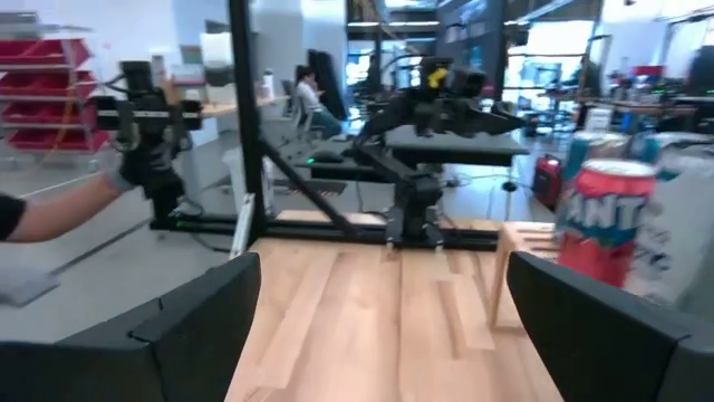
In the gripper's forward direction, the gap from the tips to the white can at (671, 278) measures 0.104 m.
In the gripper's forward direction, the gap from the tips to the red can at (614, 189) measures 0.187 m.
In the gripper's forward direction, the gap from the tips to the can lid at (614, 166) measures 0.208 m.
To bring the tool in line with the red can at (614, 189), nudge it right.
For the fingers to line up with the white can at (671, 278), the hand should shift 0.194 m right.
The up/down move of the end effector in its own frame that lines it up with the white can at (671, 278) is 0.071 m down.
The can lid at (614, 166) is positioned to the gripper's right.
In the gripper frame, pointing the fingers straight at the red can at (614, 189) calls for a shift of 0.205 m right and 0.038 m down.
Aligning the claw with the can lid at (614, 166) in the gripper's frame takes 0.216 m right and 0.024 m down.
